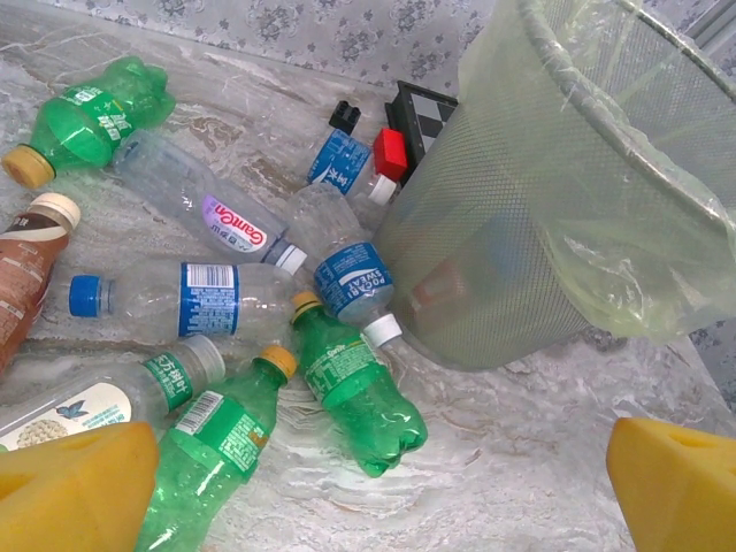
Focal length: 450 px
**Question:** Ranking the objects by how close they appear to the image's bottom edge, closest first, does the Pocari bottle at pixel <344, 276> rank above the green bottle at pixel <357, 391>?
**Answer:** no

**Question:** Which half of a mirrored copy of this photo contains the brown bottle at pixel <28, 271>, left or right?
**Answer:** right

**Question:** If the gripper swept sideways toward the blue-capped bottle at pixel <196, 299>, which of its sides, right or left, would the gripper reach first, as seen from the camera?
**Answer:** right

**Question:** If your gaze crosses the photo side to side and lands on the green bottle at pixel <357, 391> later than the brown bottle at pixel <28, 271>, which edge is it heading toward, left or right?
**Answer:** right

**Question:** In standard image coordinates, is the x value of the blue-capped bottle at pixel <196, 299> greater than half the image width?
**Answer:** no

